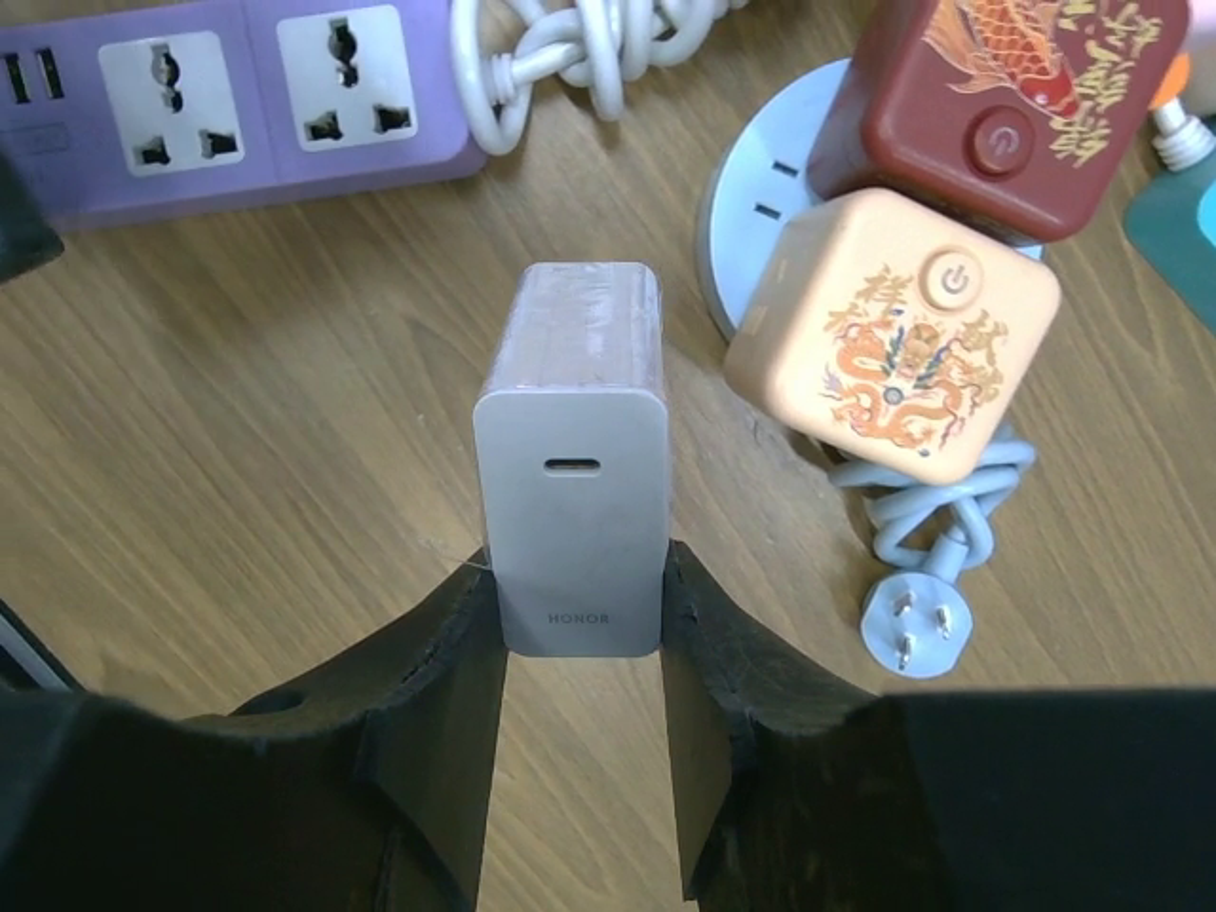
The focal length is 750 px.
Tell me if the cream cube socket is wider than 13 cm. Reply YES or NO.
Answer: NO.
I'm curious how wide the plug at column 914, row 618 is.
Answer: 3.5 cm.
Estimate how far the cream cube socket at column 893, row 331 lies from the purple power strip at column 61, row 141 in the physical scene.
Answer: 22.7 cm.
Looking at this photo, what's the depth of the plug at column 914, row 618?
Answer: 25.2 cm.
